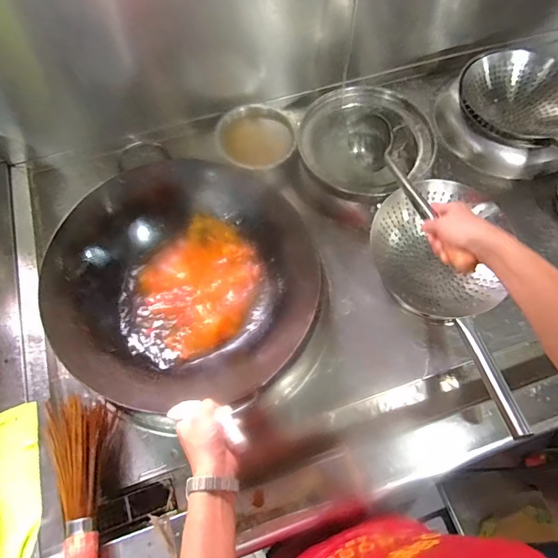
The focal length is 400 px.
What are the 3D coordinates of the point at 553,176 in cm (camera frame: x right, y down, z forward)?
(65.6, -24.4, 96.2)

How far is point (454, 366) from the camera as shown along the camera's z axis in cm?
79.4

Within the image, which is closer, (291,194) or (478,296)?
(478,296)

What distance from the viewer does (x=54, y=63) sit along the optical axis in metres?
0.986

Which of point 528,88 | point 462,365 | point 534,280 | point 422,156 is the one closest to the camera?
point 534,280

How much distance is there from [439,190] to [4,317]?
35.99 inches

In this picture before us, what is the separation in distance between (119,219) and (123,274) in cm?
10.9

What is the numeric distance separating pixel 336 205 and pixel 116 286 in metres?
0.487

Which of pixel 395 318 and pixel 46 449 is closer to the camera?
pixel 46 449

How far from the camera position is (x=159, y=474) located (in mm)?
725

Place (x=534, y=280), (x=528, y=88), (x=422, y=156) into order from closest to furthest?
(x=534, y=280) < (x=422, y=156) < (x=528, y=88)

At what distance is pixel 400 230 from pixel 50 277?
2.197ft

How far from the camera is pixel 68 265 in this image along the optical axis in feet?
2.163

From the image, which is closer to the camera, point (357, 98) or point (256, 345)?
point (256, 345)

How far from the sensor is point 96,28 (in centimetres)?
97.6

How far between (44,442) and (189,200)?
496 millimetres

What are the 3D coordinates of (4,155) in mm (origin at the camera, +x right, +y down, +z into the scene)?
(-629, -284, 925)

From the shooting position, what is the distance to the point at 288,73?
109.5 centimetres

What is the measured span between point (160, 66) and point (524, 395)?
1115mm

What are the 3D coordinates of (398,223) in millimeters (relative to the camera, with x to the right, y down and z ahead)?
(255, -118, 861)

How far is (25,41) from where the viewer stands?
0.947 metres

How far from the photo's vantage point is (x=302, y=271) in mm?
739

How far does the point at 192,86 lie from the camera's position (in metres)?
1.075
